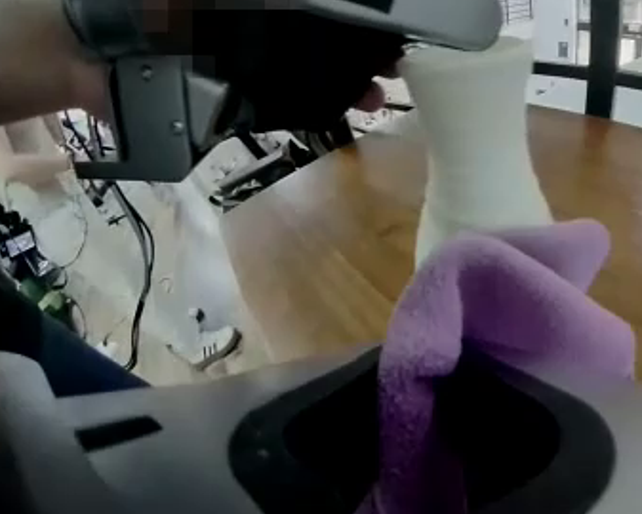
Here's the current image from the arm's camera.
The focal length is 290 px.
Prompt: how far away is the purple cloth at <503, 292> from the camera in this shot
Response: 3.4 in

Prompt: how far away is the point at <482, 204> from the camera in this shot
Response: 5.4 in

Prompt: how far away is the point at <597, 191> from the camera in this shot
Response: 8.7 in

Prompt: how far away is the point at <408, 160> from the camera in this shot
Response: 17.1 in

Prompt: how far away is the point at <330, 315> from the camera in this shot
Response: 11.5 in

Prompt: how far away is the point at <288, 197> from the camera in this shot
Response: 19.6 in

